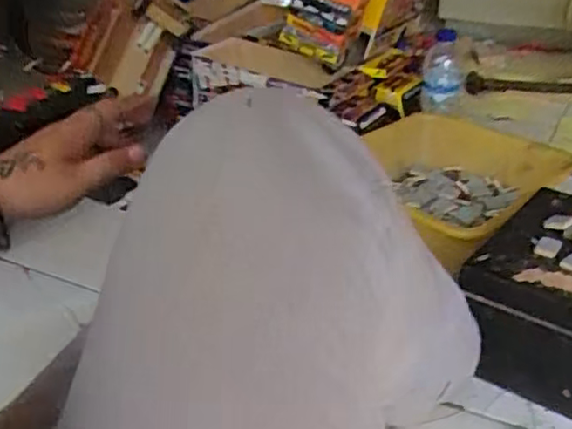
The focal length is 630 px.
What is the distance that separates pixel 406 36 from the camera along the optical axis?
1216mm

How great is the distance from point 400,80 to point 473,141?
0.193 meters

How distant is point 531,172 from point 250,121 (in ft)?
2.351

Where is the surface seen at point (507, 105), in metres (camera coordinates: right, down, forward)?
(0.471, -0.225, 1.354)

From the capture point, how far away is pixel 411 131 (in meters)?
0.961

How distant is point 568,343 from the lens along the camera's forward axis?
589mm

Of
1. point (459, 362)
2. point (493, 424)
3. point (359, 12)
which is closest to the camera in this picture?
point (459, 362)

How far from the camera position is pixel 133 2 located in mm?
1152

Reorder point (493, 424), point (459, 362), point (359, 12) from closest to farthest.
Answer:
point (459, 362) → point (493, 424) → point (359, 12)

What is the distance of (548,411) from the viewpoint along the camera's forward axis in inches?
24.25

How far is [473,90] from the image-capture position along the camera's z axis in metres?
1.439

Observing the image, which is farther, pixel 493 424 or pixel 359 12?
pixel 359 12

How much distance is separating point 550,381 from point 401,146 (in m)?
0.456

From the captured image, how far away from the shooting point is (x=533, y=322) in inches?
23.60

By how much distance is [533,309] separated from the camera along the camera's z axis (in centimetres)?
59.3

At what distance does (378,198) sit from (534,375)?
0.411 meters

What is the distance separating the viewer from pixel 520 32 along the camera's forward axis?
1714 millimetres

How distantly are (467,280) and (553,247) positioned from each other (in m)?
0.097

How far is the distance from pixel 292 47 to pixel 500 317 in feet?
1.973

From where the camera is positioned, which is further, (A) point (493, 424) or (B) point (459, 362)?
(A) point (493, 424)

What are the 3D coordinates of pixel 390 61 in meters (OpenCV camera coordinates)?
(0.178, -0.255, 1.099)

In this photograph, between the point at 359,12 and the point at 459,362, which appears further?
the point at 359,12

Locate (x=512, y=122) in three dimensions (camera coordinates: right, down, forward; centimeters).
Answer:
(46.3, -18.4, 130.1)
